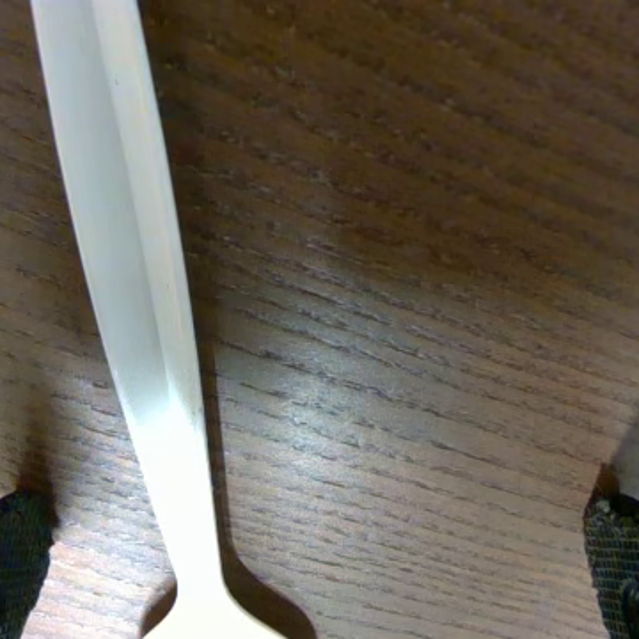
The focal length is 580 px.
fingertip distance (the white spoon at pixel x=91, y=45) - 75mm
